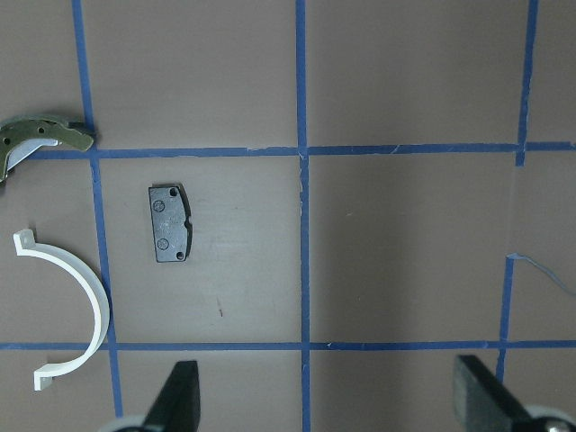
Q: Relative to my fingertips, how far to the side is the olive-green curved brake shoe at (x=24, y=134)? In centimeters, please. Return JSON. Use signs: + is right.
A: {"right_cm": -30.4}
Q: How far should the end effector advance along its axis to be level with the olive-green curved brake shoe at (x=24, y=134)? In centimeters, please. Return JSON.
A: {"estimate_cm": 30.5}
